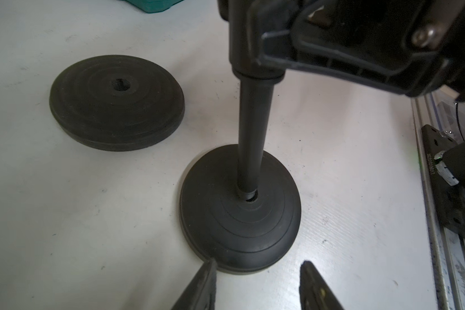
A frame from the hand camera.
> how far left-right is the green case seen at column 157, row 6 relative to the hand
Measure in centimetres. Tell me briefly.
I'd say 15.1cm left.
> How far forward of the tool tip is the green case seen at column 157, row 6, along the tool axis? Measure in centimetres. Tell me briefly.
About 28.7cm.
> How much up-down offset separates the green case seen at column 157, row 6 from the TCP's approach line in the tool frame? Measure in centimetres. Tell me briefly.
Move 15.8cm up.
